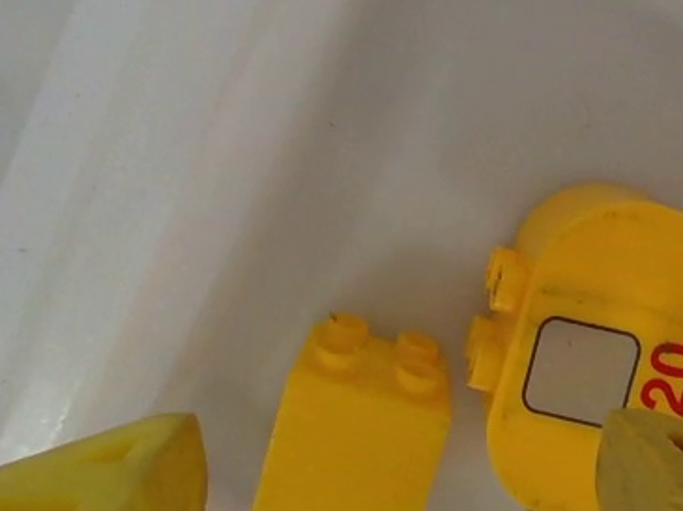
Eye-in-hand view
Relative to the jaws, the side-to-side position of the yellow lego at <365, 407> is 0.006 meters to the left.
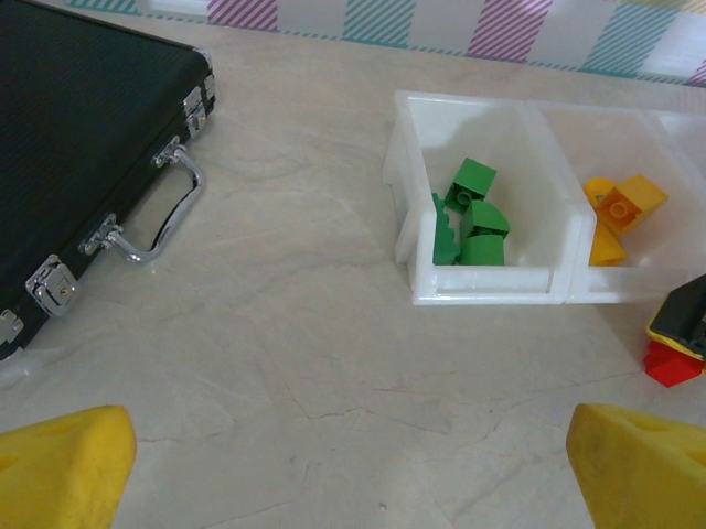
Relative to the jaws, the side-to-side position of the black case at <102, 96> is 0.191 meters to the left.
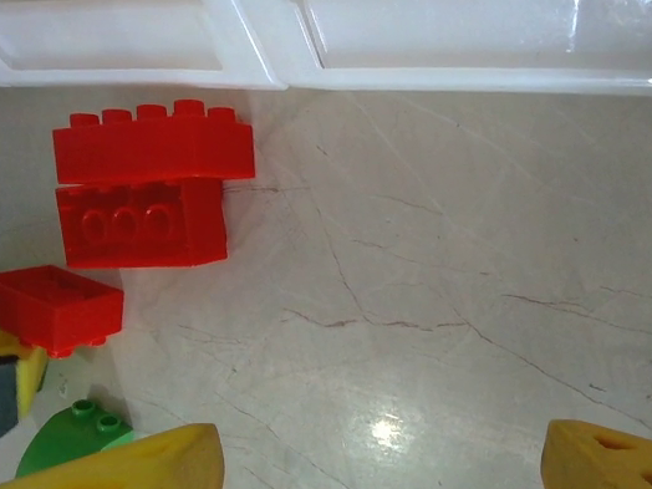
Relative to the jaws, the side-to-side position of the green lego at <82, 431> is 0.128 meters to the left.
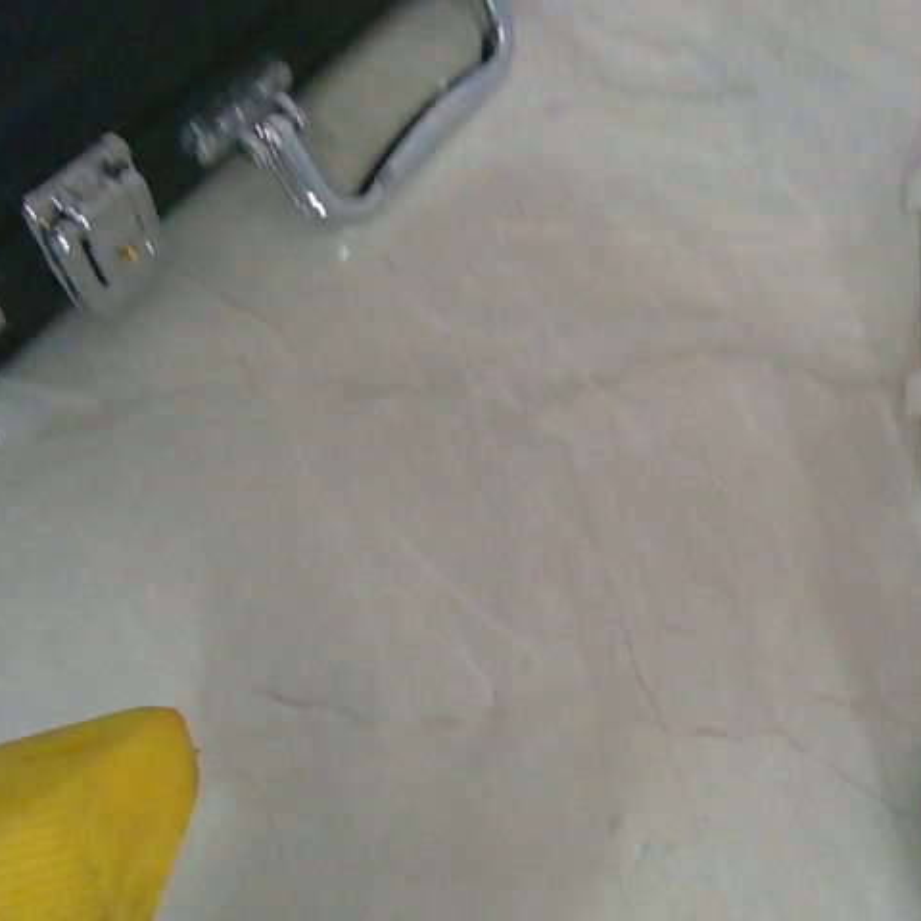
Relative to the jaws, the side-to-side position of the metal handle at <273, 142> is 0.075 meters to the left.
